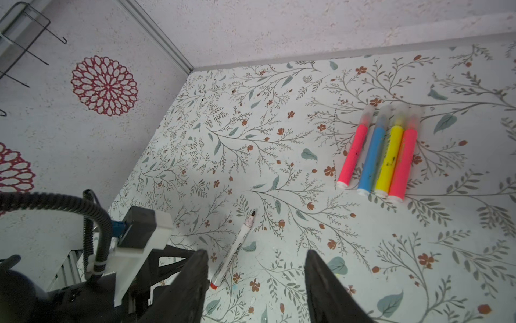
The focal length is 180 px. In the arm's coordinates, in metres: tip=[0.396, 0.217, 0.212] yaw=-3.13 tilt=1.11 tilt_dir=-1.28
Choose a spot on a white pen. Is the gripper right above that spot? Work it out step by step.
White pen: pixel (234, 249)
Spot straight below the gripper: (326, 270)
Gap right in the image ~ -0.146 m
Gap up in the image ~ 0.034 m
Image right, in the arm's axes = (cos(yaw), sin(yaw)) = (cos(-3.13), sin(-3.13)) = (-1.000, -0.012)
Image up, in the arm's axes = (-sin(yaw), cos(yaw)) = (0.012, -1.000)
Move = gap right * image right + gap up * image up = -0.146 * (-1.000, -0.012) + 0.034 * (0.012, -1.000) = (0.146, -0.032) m
Goal = tip + move = (0.396, 0.217) + (0.146, -0.032) = (0.542, 0.185) m
Distance to move = sqrt(0.146**2 + (-0.032)**2) = 0.149 m
Lined up (within 0.02 m)? 0.149 >= 0.02, so no
